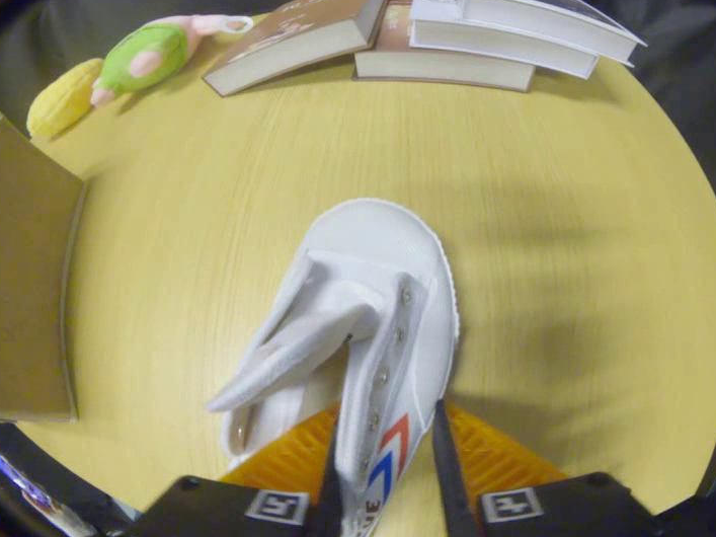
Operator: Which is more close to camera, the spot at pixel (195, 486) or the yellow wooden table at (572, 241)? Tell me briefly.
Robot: Looks like the spot at pixel (195, 486).
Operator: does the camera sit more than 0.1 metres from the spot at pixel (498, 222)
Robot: yes
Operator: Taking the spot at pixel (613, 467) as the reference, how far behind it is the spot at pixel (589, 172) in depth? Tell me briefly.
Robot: That's about 0.080 metres.
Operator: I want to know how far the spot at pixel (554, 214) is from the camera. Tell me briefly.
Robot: Its depth is about 0.196 metres.
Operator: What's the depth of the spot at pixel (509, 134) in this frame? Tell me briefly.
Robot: The spot at pixel (509, 134) sits about 0.226 metres away.
